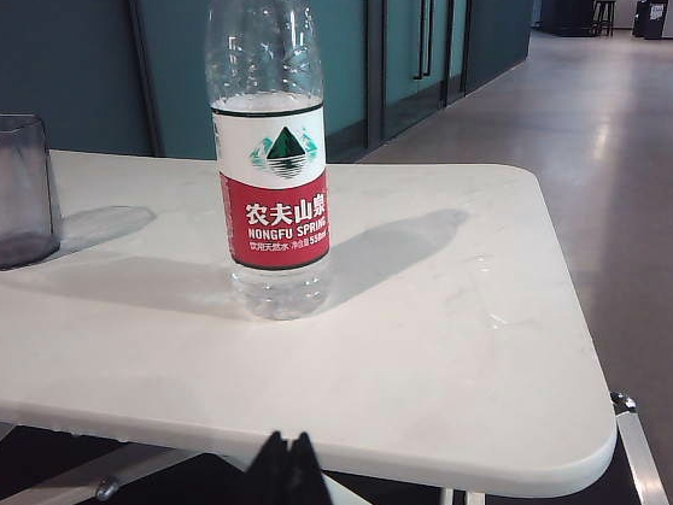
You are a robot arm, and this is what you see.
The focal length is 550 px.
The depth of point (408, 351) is 12.0 inches.
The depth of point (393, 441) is 9.7 inches.
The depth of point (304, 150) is 11.7 inches.
